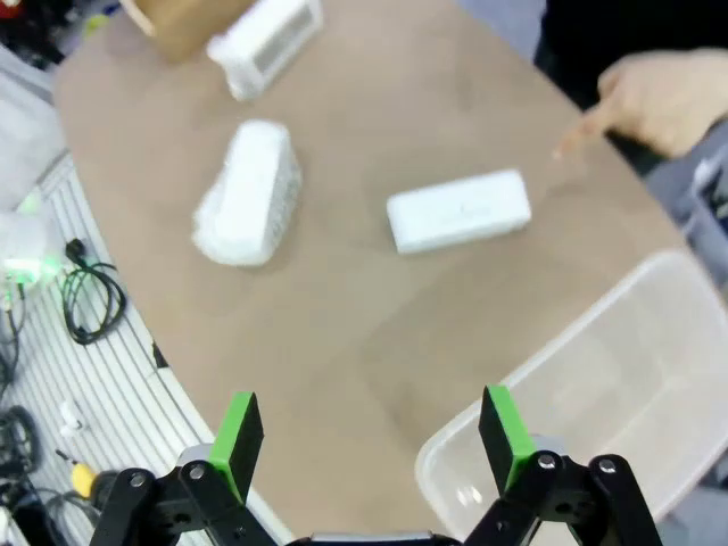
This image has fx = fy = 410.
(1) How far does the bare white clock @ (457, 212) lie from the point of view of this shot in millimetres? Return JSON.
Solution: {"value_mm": 373}
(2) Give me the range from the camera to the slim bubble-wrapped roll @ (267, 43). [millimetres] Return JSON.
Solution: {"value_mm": 437}
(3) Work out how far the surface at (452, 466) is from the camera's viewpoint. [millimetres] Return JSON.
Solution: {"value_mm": 408}
